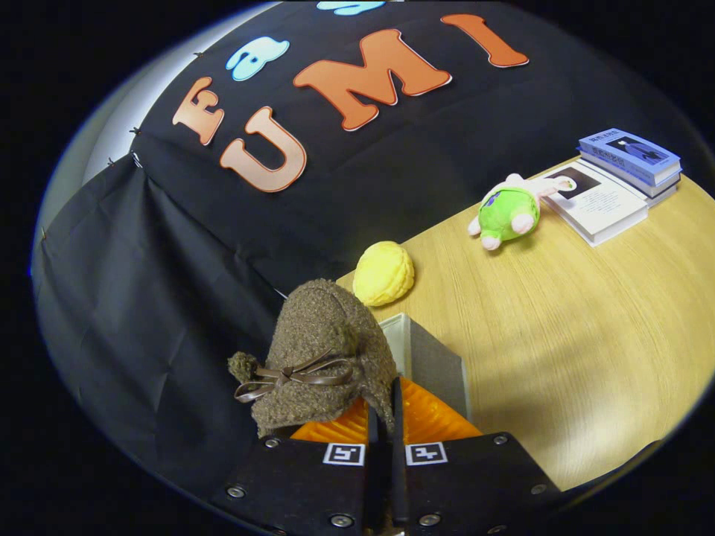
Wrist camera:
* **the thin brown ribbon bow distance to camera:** 11 centimeters
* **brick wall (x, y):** No brick wall visible
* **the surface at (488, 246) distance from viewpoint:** 42 centimeters
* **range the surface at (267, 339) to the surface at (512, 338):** 80 centimeters
